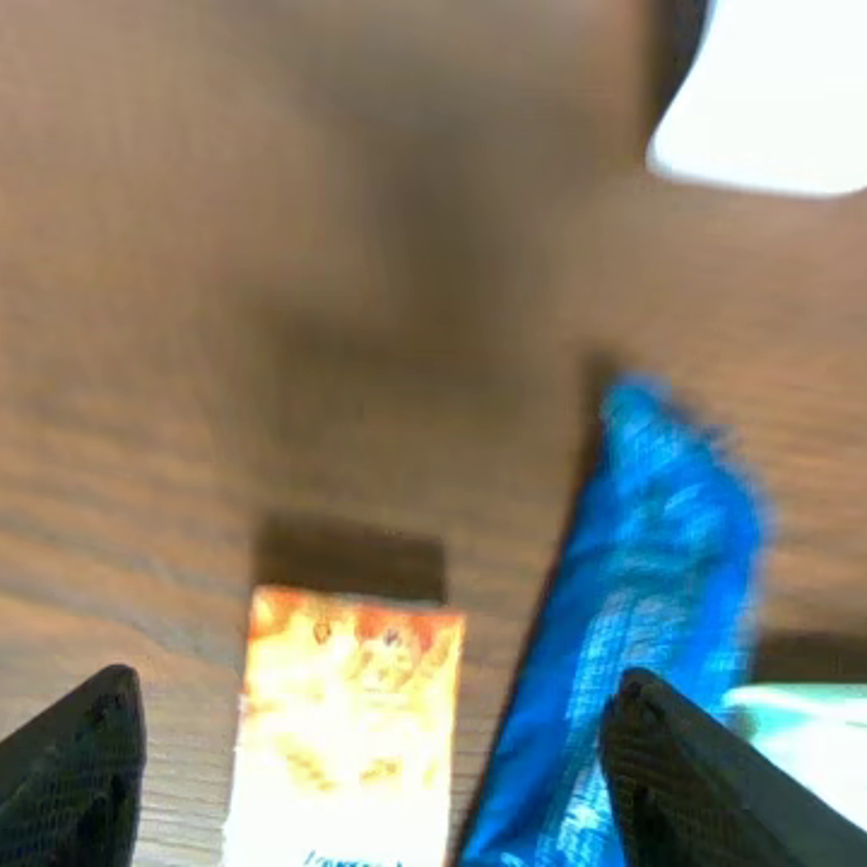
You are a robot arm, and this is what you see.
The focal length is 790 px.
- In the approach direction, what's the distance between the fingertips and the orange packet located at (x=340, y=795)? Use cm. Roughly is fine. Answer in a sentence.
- Measured along the approach axis, the fingertips are short of the orange packet located at (x=340, y=795) by 6 cm.
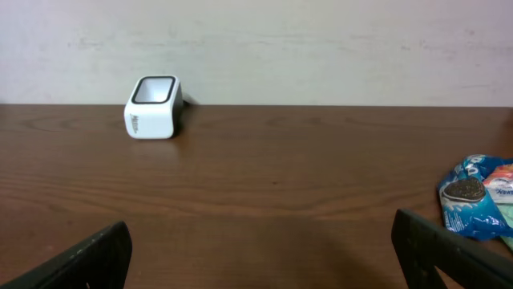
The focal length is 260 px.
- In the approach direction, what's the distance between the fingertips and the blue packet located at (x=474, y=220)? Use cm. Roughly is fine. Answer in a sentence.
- Measured along the approach axis, the fingertips are short of the blue packet located at (x=474, y=220) by 15 cm.
